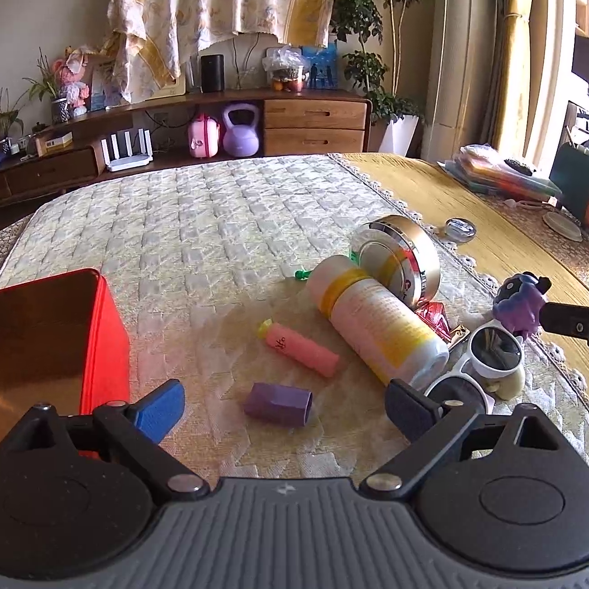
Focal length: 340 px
Estimate, in the real 3D scene, the distance from the open red tin box seen at (103, 335) to the small purple box seen at (278, 404). In centimeters, please.
Close to 10.8 cm.
How about the small purple box seen at (278, 404), does it exceed 1 cm across?
Yes
Which has the larger depth value, the open red tin box seen at (103, 335) or the pink tube?
The farther one is the pink tube.
